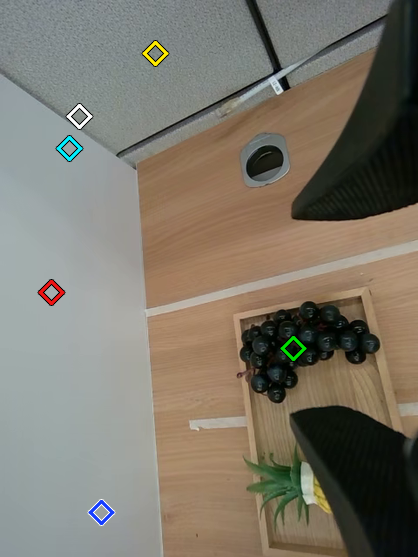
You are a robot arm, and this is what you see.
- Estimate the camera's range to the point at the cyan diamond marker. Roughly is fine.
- About 46 cm.
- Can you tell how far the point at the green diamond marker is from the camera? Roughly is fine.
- About 36 cm.
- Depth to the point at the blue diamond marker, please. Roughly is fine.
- About 37 cm.
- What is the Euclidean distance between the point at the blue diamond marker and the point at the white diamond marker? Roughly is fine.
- About 50 cm.
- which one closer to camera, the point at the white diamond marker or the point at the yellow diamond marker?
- The point at the yellow diamond marker.
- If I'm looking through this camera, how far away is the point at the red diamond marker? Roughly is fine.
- About 38 cm.
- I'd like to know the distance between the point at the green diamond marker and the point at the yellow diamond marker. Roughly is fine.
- About 38 cm.
